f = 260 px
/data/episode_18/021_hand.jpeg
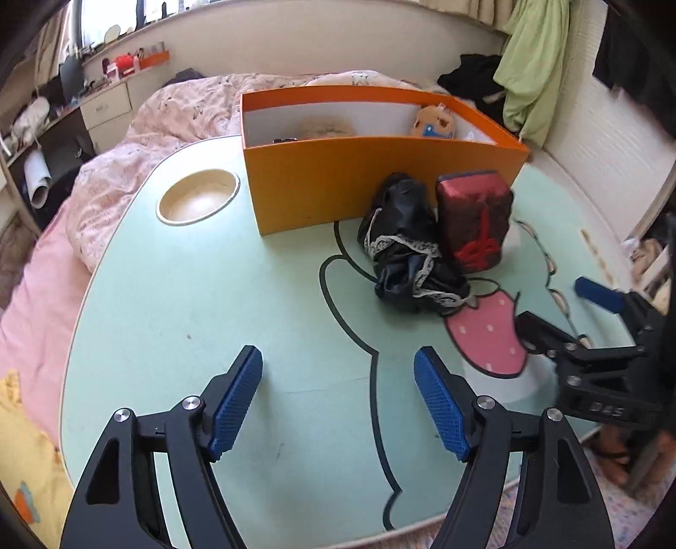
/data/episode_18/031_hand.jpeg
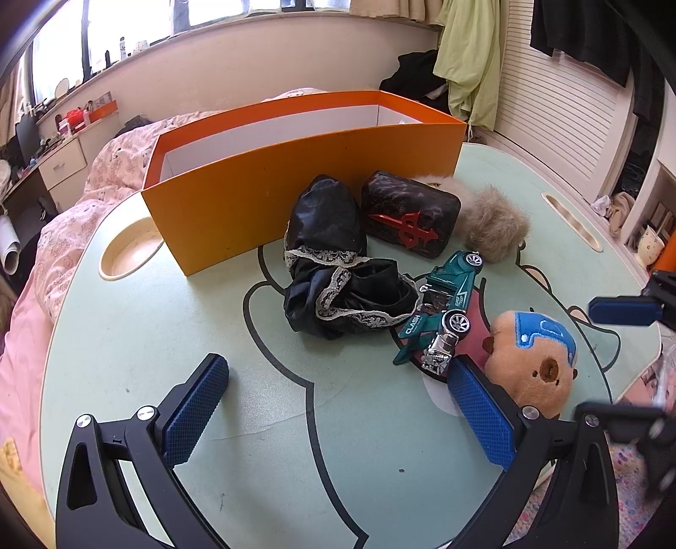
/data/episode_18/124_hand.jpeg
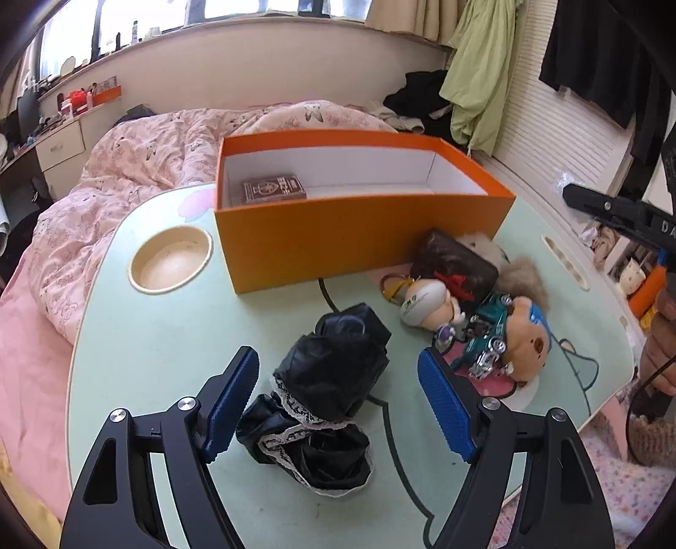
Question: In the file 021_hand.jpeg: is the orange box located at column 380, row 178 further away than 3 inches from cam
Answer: yes

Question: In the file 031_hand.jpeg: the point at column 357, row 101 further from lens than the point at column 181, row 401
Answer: yes

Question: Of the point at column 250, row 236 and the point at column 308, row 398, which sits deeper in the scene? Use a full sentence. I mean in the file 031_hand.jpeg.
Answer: Seen from the camera, of the point at column 250, row 236 and the point at column 308, row 398 the further one is the point at column 250, row 236.

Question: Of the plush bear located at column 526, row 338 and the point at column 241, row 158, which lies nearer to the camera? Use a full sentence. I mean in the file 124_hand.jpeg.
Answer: Weighing the plush bear located at column 526, row 338 against the point at column 241, row 158 for camera distance, the nearer is the plush bear located at column 526, row 338.

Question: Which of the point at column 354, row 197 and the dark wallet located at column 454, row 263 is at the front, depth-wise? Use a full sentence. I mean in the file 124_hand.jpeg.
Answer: In the comparison between the point at column 354, row 197 and the dark wallet located at column 454, row 263, the closer to the camera is the point at column 354, row 197.

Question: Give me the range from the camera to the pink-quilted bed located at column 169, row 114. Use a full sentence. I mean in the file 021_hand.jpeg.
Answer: The pink-quilted bed located at column 169, row 114 sits 20 inches from the camera.

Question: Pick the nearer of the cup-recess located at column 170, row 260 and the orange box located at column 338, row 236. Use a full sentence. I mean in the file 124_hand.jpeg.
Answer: Between the cup-recess located at column 170, row 260 and the orange box located at column 338, row 236, the lens is nearest to the orange box.

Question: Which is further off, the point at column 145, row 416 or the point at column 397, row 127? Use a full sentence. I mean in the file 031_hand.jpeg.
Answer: Measured from the camera, the farther of the point at column 145, row 416 and the point at column 397, row 127 is the point at column 397, row 127.

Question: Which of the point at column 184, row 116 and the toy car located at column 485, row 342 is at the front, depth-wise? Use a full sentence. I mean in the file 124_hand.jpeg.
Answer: Comparing the point at column 184, row 116 with the toy car located at column 485, row 342, the nearer to the camera is the toy car located at column 485, row 342.

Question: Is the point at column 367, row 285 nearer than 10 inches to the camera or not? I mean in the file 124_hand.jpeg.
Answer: yes

